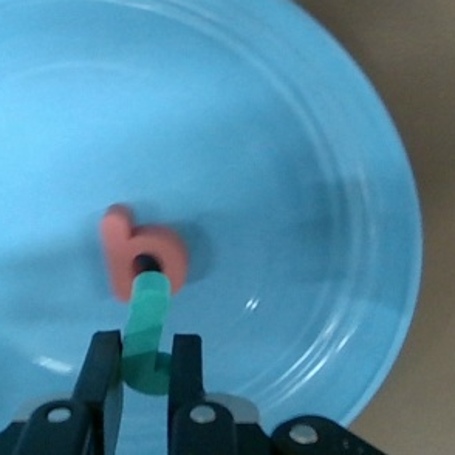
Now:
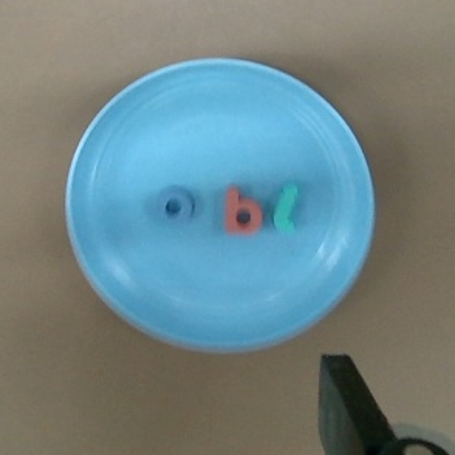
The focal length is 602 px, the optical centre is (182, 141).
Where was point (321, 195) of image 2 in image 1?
[305, 203]
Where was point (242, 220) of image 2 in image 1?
[146, 267]
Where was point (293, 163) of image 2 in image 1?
[237, 142]
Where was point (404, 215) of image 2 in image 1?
out of view
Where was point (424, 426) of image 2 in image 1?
out of view
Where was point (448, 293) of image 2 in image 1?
out of view
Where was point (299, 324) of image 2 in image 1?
out of view
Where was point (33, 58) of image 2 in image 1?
out of view
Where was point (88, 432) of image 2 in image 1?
out of view
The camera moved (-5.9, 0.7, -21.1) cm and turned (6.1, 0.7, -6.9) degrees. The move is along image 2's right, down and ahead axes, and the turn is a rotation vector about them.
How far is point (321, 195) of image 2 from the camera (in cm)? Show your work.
Same point in image 1: (305, 203)
Lens distortion: small
With the camera's turn undone = (305, 203) rotated by (-6.1, -0.7, 6.9) degrees = (287, 283)
Shift in y = 283 − 195 = 88 px
Pixels from centre = 283 − 141 = 142 px
Depth = (focal length × move down − pixels from centre × move ahead) / shift = (602 × 0.7 − 142 × (-21.1)) / 88 = (421.4 − (-2996.2)) / 88 = 3417.6 / 88 = 38.8 cm
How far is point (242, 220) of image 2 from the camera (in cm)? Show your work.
Same point in image 1: (146, 267)
Lens distortion: small
With the camera's turn undone = (146, 267) rotated by (-6.1, -0.7, 6.9) degrees = (118, 330)
Shift in x = 118 − 242 = -124 px
Pixels from centre = 118 − 182 = -64 px
Depth = (focal length × move right − pixels from centre × move ahead) / shift = (602 × (-5.9) − (-64) × (-21.1)) / (-124) = (-3551.8 − 1350.4) / (-124) = -4902.2 / (-124) = 39.5 cm
